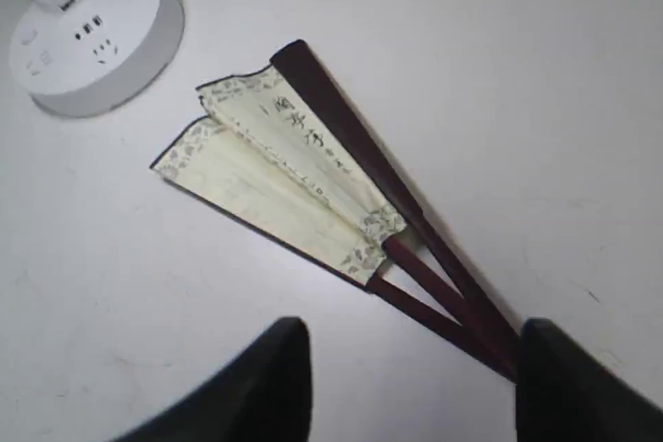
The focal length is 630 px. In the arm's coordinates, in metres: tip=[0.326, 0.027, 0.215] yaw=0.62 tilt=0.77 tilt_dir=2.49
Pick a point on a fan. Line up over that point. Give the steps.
Fan: pixel (289, 178)
Spot straight below the gripper: (533, 431)
Offset right in the picture ~ -0.156 m
Offset up in the picture ~ 0.165 m
Picture right, in the arm's axes = (cos(yaw), sin(yaw)) = (cos(0.62), sin(0.62)) = (0.814, 0.581)
Picture up, in the arm's axes = (-sin(yaw), cos(yaw)) = (-0.581, 0.814)
Move = offset right * picture right + offset up * picture up = -0.156 * (0.814, 0.581) + 0.165 * (-0.581, 0.814) = (-0.223, 0.044) m
Target = tip + move = (0.326, 0.027) + (-0.223, 0.044) = (0.103, 0.071) m
Distance to move = sqrt((-0.223)**2 + 0.044**2) = 0.227 m
Lined up to begin with (within 0.02 m)? 0.227 >= 0.02, so no
